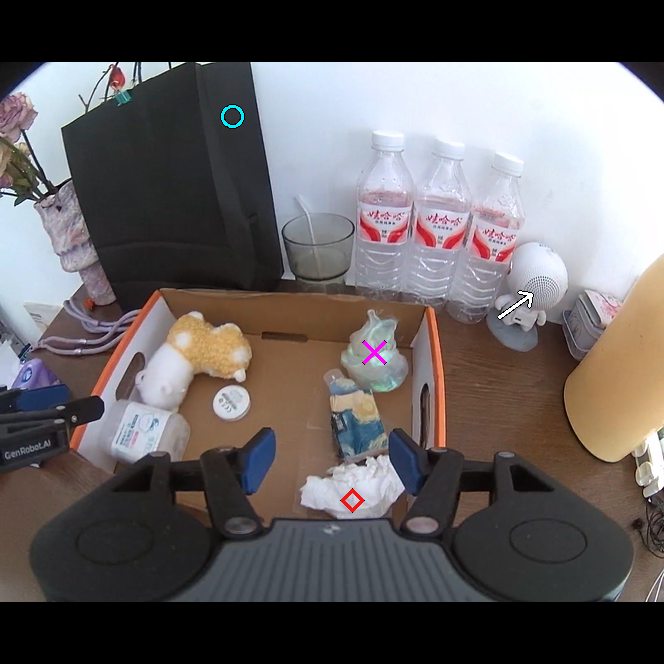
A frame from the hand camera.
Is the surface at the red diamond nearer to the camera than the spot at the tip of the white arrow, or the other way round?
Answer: the surface at the red diamond
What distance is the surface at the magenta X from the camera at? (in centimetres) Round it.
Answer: 29 centimetres
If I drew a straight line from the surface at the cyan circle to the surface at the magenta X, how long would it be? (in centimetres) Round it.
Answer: 27 centimetres
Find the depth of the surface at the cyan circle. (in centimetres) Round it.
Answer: 21 centimetres
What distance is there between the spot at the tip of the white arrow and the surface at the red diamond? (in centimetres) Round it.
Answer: 29 centimetres
